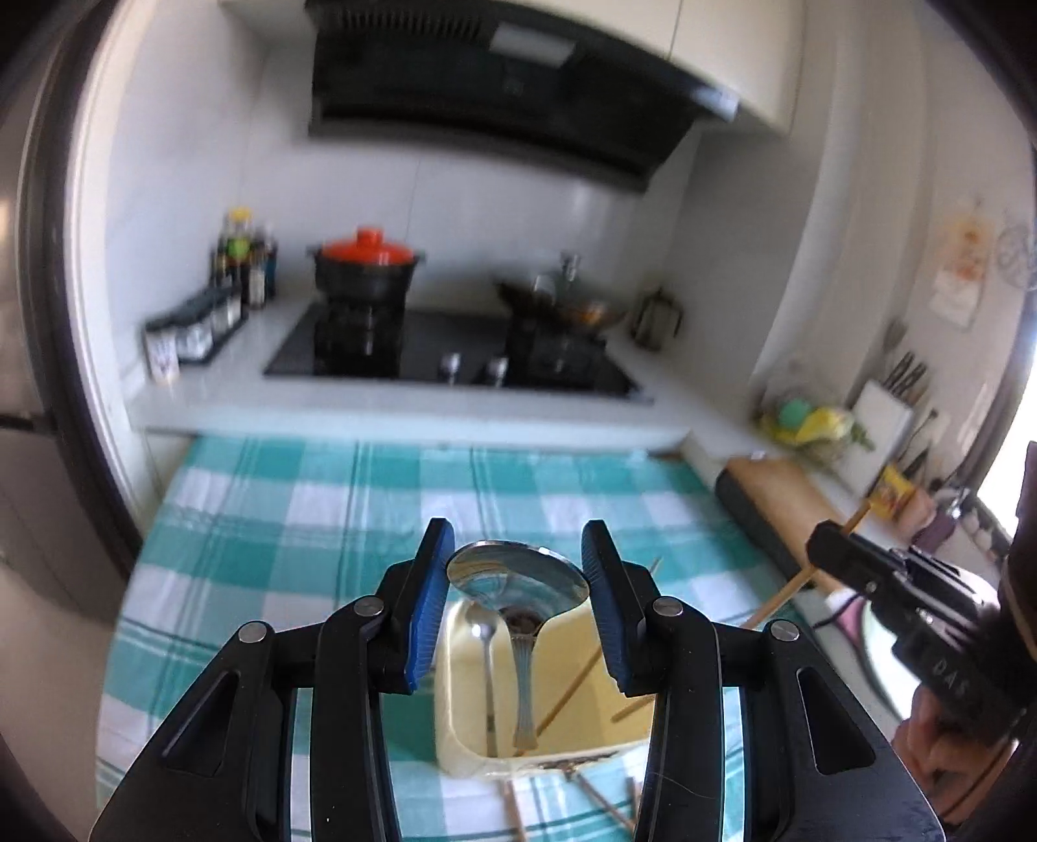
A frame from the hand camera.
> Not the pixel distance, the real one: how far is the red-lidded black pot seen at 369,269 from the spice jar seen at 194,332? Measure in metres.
The red-lidded black pot seen at 369,269 and the spice jar seen at 194,332 sit about 0.346 metres from each other.
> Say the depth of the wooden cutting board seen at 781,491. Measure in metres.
In camera coordinates, the wooden cutting board seen at 781,491 has a depth of 0.583 metres.
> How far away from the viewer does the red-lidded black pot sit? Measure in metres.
The depth of the red-lidded black pot is 0.657 metres.
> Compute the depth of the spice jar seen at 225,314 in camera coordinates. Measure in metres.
The scene depth at the spice jar seen at 225,314 is 0.638 metres.
